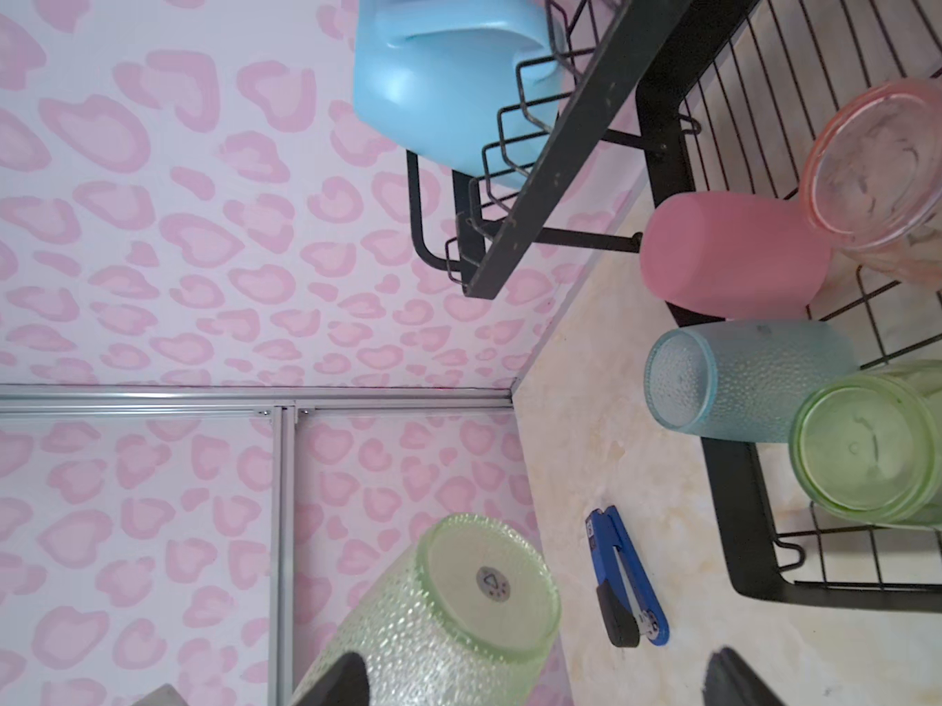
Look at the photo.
How far forward of the tool tip is the pink tumbler at <731, 257>, along the tool axis (inches)? Just the number. 8.6
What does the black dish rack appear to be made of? Black-coated metal
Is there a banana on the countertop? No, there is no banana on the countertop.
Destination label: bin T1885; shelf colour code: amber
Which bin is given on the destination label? The destination label gives bin T1885.
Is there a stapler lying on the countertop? Yes, a stapler is lying on the countertop.
Find: distance between gripper tips and the blue-grey tumbler at <748, 381>. Give it in inches. Just the number. 8.3
How far away is the pinkish ribbed cup at <912, 165> from the hand's fingertips (inches)? Just the number. 9.0
